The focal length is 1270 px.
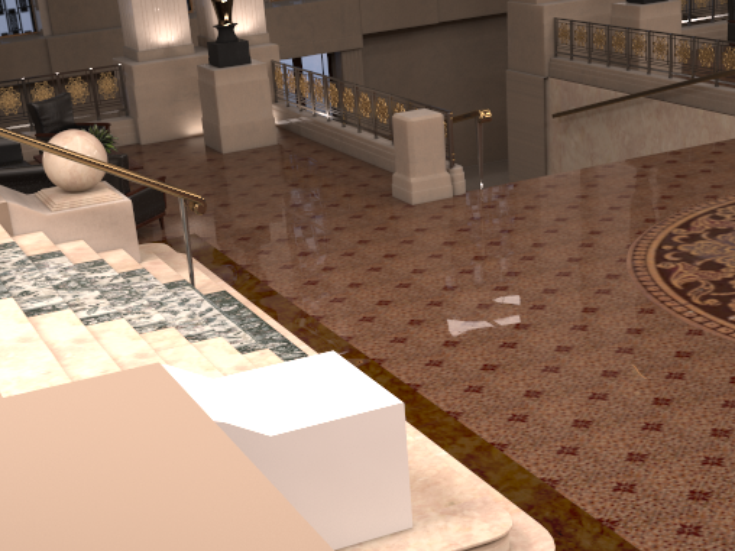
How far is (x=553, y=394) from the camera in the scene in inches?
311

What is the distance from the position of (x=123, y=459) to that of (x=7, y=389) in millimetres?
1125

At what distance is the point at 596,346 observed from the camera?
8.60m

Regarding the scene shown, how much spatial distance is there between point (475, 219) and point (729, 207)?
7.38 feet

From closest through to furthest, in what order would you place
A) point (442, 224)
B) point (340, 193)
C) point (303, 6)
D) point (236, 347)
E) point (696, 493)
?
point (696, 493)
point (236, 347)
point (442, 224)
point (340, 193)
point (303, 6)

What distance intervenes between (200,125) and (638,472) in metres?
10.9

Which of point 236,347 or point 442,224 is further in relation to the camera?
point 442,224

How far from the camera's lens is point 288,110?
16.4m

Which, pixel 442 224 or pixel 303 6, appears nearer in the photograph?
pixel 442 224

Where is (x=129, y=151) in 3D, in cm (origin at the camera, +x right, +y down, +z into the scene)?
(-296, -152, 1611)

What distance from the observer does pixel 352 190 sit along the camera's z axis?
13277 mm

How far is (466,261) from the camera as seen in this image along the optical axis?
35.0 feet

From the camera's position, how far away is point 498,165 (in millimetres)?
26837

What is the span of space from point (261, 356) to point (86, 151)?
2928 millimetres

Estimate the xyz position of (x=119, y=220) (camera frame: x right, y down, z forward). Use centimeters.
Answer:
(-195, -42, 1013)

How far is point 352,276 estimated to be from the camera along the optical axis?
10.5 metres

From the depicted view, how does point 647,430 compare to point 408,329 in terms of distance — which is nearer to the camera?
point 647,430

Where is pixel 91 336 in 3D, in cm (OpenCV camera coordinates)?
(-153, 34, 707)

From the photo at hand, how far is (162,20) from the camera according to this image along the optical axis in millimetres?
16476

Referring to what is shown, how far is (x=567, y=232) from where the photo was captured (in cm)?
1122

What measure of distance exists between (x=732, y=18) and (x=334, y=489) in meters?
14.9

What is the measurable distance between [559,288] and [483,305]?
25.5 inches

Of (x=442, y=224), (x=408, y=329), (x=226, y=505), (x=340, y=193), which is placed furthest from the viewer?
(x=340, y=193)
